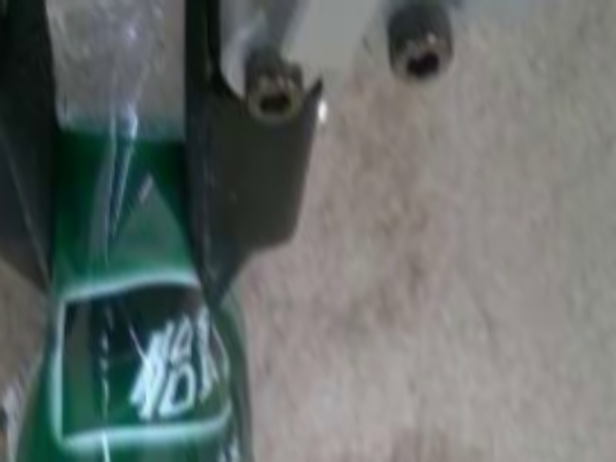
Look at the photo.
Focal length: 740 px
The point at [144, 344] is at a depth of 0.114 m.
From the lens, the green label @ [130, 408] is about 0.114 m away.
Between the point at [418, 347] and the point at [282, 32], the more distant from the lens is the point at [418, 347].
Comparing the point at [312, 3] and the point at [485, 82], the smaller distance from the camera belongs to the point at [312, 3].
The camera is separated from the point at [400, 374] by 0.192 m.
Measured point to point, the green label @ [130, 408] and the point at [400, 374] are 0.093 m apart.
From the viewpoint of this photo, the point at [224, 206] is 0.107 m away.
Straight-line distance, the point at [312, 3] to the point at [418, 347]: 0.124 m.
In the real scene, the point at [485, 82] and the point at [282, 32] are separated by 0.113 m, point to point.
